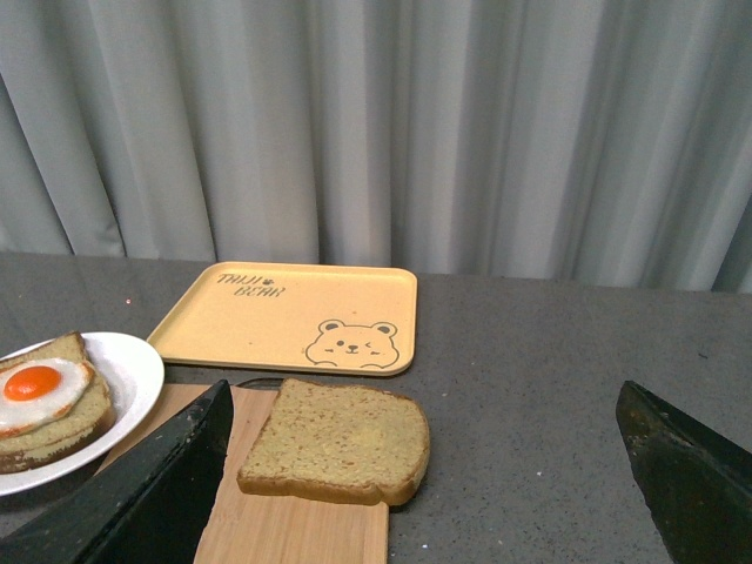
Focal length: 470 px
**In the camera's view, which way, left or right, should the fried egg at <40, 388> be pushed to move it toward the gripper?**
right

**Compared with the right side of the image, does the left side show more or less of the wooden cutting board at <260, 529>?**
more

**If a hand at the photo's centre retreats from the wooden cutting board at <260, 529>, does it go right or left?**
right

**Which way, left or right, should the robot turn its wrist to bring the fried egg at <40, 388> to the middle of the picture?**
left

